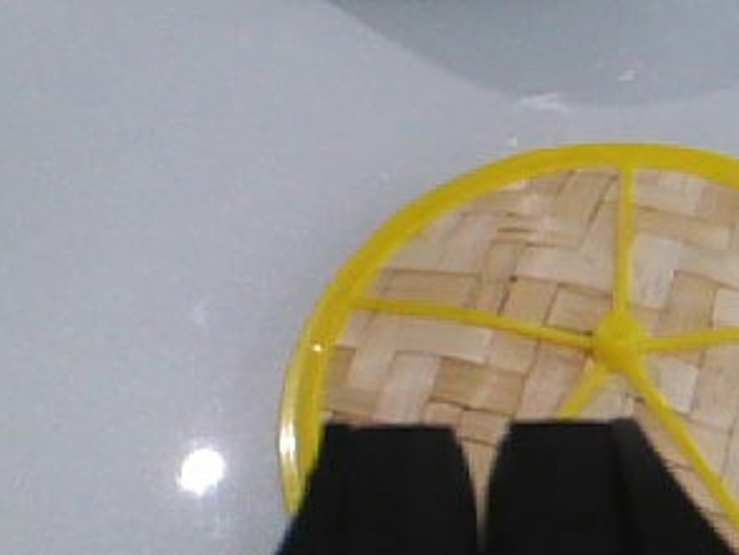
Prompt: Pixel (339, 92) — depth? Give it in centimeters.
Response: Roughly 52.7 centimeters

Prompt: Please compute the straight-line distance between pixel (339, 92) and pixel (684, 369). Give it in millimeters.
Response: Roughly 212 millimeters

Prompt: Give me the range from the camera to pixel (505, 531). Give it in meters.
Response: Roughly 0.107 meters

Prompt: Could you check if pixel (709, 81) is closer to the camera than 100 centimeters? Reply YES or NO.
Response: YES

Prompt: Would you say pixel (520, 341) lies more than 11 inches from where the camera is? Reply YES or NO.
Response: YES

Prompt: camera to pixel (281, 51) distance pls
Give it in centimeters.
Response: Roughly 54.7 centimeters

